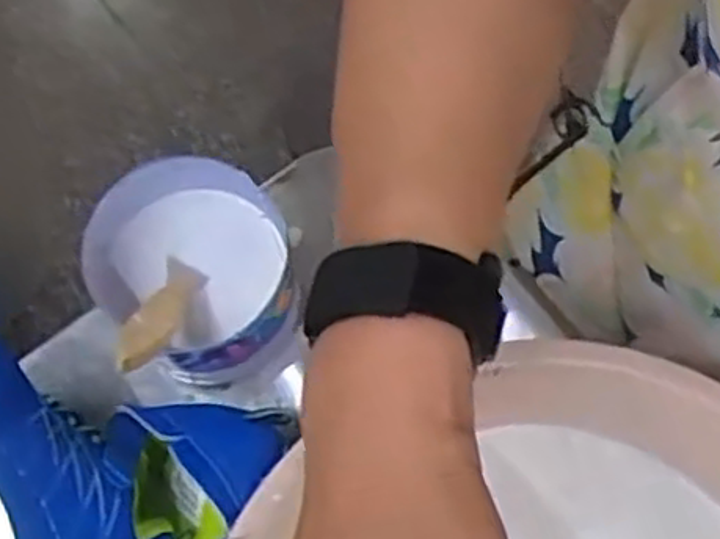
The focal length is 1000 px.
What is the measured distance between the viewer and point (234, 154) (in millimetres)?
1473

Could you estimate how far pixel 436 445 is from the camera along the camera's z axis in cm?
26.4

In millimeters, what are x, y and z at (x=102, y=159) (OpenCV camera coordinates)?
(-375, -162, 1478)

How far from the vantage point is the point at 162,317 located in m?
0.512

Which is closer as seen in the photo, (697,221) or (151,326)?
(697,221)

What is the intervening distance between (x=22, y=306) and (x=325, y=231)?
950mm

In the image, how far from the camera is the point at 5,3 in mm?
1522

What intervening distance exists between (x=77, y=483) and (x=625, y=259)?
300mm

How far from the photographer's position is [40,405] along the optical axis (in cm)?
50.3

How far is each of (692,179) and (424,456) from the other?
244mm

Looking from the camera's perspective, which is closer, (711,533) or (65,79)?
(711,533)

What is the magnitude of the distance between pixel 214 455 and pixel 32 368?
6.74 inches

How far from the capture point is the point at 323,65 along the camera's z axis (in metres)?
1.310

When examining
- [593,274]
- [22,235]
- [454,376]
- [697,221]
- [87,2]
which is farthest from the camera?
[87,2]

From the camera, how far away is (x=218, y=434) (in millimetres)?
529

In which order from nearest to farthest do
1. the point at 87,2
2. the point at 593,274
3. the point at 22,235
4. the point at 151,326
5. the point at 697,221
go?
the point at 697,221, the point at 151,326, the point at 593,274, the point at 22,235, the point at 87,2

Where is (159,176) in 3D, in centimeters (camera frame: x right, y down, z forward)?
(-10.8, -5.0, 54.6)

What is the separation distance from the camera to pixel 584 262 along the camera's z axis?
0.577 meters

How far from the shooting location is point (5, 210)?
143.6cm

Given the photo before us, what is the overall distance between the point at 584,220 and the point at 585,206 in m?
0.011

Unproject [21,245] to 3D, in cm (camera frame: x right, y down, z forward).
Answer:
(-48.3, -3.5, 144.8)
